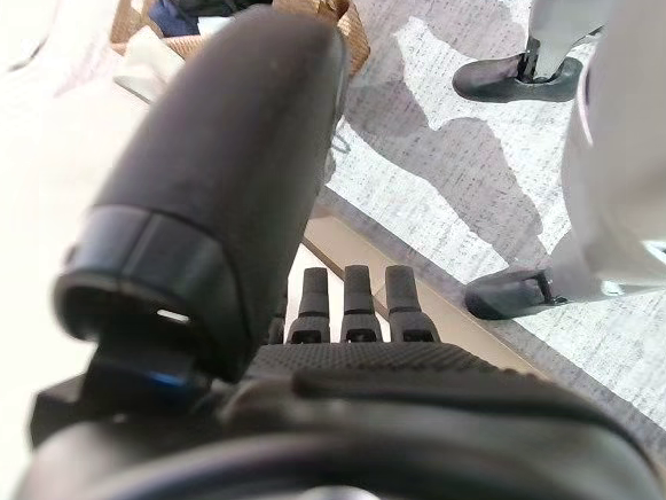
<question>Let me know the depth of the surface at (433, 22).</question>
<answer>28.9 inches</answer>
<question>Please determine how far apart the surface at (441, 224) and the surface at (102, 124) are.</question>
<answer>22.1 inches</answer>
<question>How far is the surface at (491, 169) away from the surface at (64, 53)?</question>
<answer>68.0 inches</answer>
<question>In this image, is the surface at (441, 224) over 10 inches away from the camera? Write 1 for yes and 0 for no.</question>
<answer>1</answer>
